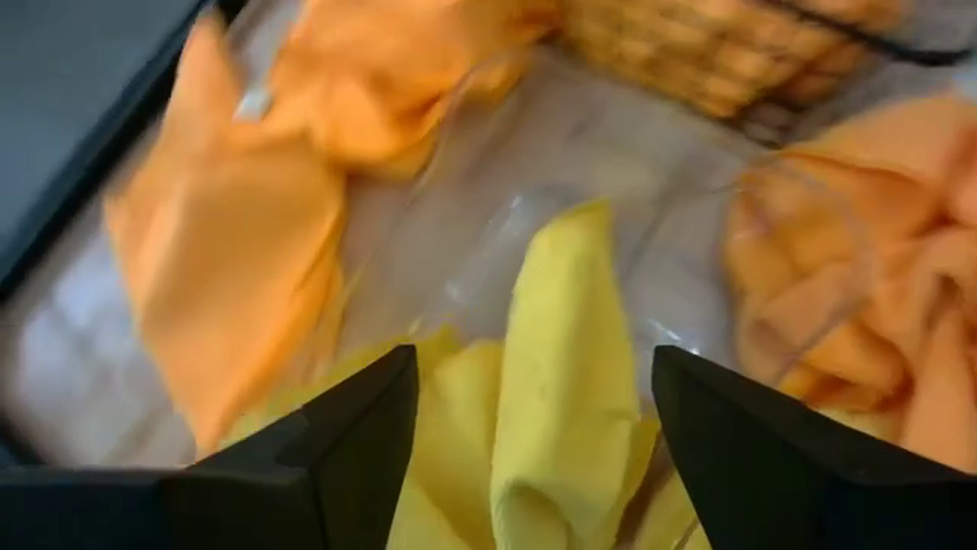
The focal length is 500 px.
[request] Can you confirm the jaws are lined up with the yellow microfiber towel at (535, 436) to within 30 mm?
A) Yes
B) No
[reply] B
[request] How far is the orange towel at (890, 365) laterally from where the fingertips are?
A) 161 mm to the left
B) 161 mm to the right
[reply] B
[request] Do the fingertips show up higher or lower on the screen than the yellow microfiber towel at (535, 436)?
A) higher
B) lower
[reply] A
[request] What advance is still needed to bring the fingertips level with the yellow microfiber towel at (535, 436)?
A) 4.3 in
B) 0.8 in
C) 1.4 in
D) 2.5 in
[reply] D
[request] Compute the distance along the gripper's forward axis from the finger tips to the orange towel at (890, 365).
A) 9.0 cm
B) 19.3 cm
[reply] A
